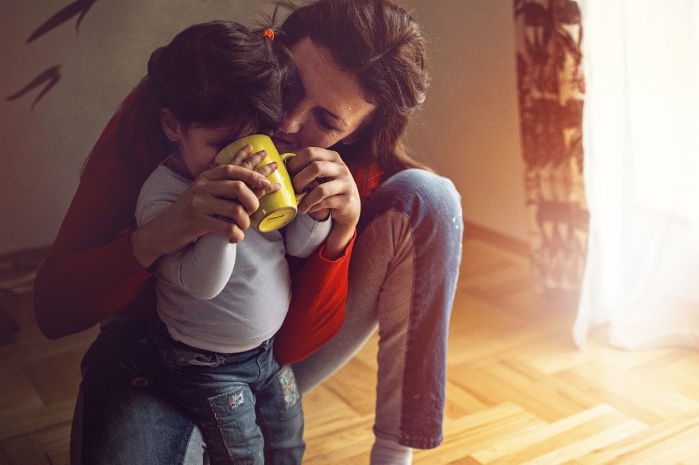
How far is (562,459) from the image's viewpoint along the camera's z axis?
1.09m

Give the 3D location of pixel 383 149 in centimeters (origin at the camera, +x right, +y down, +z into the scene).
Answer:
(4, -10, 91)

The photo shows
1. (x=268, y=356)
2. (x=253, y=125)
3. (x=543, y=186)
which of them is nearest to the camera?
(x=253, y=125)

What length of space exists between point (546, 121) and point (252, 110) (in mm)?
881

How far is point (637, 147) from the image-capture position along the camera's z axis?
4.63 ft

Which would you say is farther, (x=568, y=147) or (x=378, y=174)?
(x=568, y=147)

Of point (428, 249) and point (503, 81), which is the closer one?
point (428, 249)

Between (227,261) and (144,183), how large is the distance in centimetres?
15

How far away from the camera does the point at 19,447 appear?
0.89 metres

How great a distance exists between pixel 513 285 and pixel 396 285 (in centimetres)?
81

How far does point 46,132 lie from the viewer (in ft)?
2.58

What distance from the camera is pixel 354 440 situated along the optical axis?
44.9 inches

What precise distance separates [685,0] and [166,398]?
1092mm

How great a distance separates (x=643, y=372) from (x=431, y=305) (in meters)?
0.64

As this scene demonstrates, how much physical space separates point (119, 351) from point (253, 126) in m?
0.32

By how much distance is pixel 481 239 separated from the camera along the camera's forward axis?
171 cm

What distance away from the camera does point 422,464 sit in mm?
1078

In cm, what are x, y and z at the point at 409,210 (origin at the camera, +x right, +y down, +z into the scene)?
(8, -3, 91)

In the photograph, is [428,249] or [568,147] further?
[568,147]

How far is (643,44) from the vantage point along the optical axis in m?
1.34

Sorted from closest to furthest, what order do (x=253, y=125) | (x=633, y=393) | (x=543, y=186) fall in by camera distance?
(x=253, y=125)
(x=633, y=393)
(x=543, y=186)

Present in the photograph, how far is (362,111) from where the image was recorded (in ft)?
2.68

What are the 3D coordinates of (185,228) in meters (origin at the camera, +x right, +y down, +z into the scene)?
(-0.16, 0.00, 0.69)
